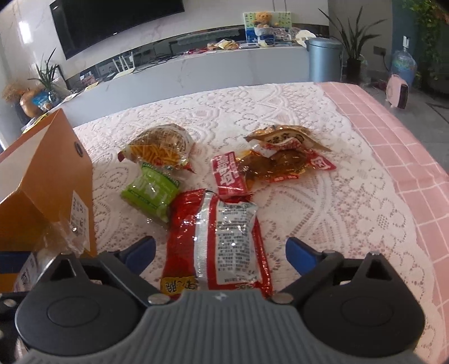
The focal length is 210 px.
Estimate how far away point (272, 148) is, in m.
0.229
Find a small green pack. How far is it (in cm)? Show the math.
Pixel: (153, 190)
Edge pixels: (142, 211), (164, 173)
Apparent size = sqrt((164 - 142)**2 + (211 - 173)**2) = 44 px
Actual size ~ 4.2 cm
Distance from the camera = focal length * actual size / apparent size = 210 * 4.2 / 44 = 20.0 cm
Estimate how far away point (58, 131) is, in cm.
20.4
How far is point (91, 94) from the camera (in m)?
1.466
